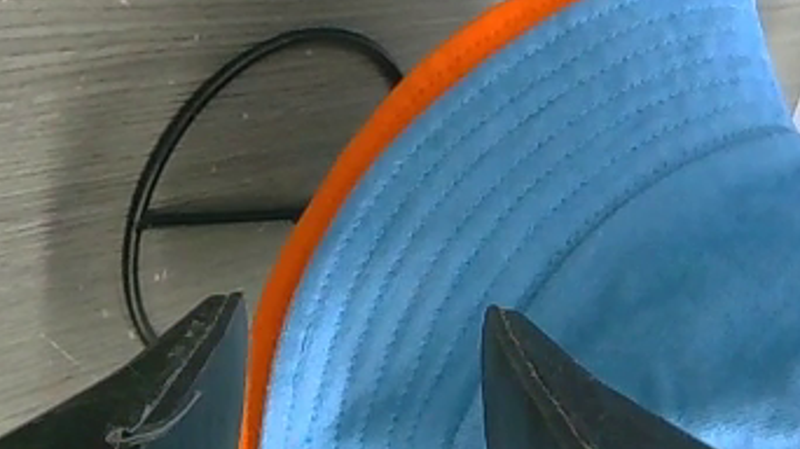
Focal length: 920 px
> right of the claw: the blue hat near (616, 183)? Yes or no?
yes
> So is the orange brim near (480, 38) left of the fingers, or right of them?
right
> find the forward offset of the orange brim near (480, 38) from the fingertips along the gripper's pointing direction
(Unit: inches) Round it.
4 in
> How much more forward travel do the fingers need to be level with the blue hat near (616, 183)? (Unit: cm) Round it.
7 cm
